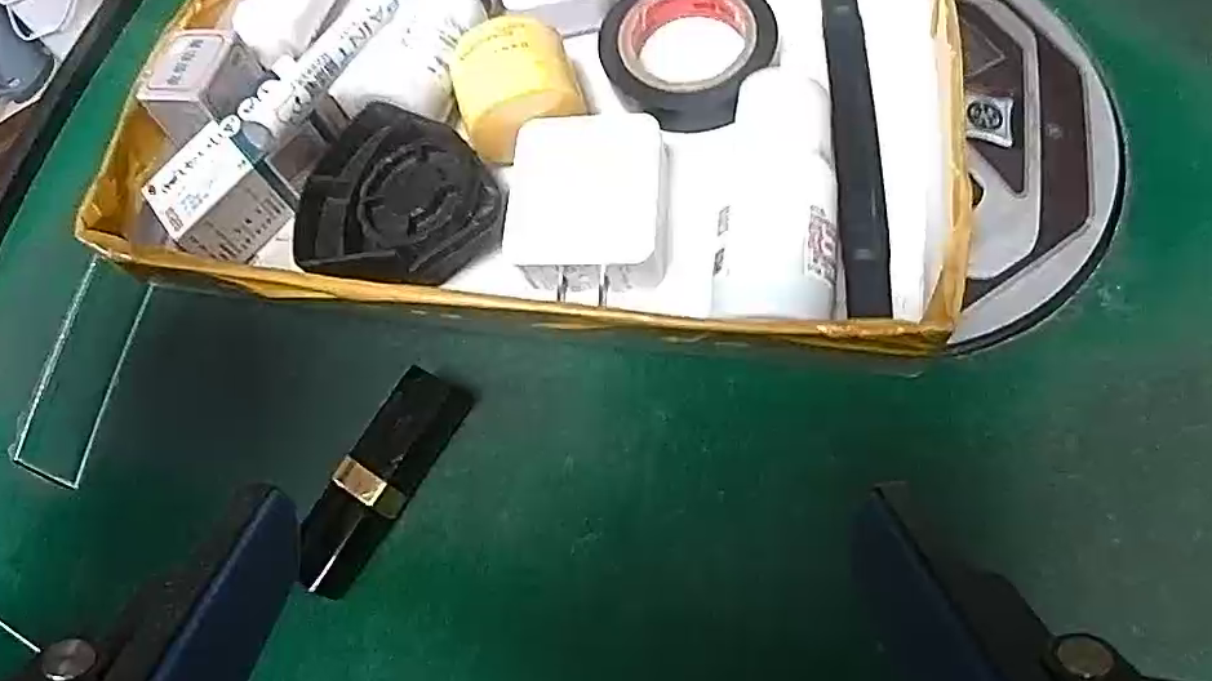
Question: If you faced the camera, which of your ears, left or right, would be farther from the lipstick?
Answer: left

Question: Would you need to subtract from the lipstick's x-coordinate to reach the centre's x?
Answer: no

